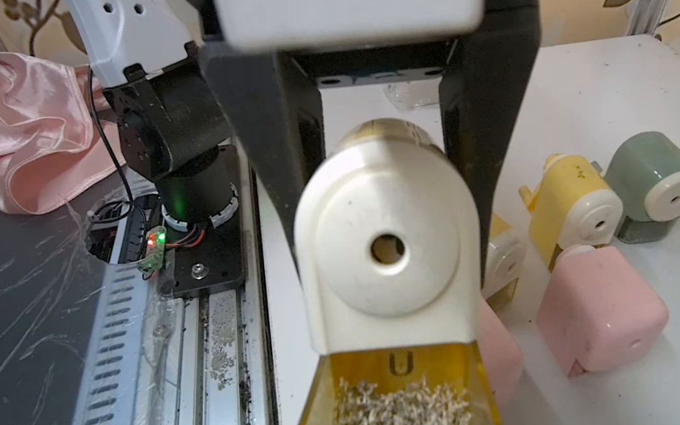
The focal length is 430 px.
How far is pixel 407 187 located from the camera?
0.102 metres

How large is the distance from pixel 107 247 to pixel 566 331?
408mm

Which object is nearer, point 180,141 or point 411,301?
point 411,301

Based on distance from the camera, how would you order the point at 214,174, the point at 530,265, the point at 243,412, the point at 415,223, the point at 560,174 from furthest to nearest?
the point at 214,174 → the point at 530,265 → the point at 560,174 → the point at 243,412 → the point at 415,223

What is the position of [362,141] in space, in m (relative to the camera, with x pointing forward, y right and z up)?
(0.110, 0.007, 0.016)

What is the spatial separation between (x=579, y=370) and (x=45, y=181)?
0.532 meters

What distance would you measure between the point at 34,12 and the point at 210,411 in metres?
0.576

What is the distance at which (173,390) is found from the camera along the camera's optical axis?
33.0 centimetres

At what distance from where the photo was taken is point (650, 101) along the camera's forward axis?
0.560 metres

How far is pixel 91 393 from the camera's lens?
1.102 ft

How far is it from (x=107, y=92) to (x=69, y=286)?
16.5 cm

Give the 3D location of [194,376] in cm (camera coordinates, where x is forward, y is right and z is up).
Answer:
(33.7, -10.6, -11.5)

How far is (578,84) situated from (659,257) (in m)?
0.321

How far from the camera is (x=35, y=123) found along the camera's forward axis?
20.95 inches

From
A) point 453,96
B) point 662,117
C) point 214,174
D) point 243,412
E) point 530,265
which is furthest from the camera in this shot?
point 662,117

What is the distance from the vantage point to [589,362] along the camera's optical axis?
0.885ft

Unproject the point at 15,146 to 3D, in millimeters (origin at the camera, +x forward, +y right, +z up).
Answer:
(536, -350, 65)

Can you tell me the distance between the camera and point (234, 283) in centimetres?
38.8

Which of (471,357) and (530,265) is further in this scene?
(530,265)

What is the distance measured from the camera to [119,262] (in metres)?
0.423

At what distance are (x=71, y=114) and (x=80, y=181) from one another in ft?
0.269

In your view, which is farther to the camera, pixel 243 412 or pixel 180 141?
pixel 180 141

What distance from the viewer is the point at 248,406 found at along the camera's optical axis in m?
0.317
